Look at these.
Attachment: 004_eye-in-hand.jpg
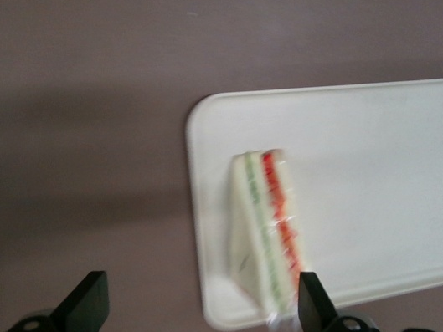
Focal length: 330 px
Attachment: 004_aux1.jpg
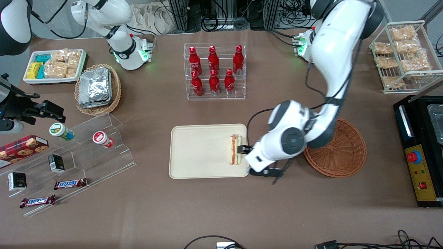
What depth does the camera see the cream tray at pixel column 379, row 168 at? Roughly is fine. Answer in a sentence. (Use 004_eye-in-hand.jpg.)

The cream tray at pixel column 379, row 168 has a depth from the camera of 0.35 m.

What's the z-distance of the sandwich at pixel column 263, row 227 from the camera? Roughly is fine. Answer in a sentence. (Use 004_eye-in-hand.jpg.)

The distance from the camera to the sandwich at pixel column 263, row 227 comes out to 0.32 m.

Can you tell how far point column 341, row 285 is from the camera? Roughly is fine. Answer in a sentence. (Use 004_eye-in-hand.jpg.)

The z-distance from the camera to point column 341, row 285 is 0.39 m.

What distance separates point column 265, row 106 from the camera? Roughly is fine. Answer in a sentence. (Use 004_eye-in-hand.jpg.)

The z-distance from the camera to point column 265, row 106 is 0.31 m.

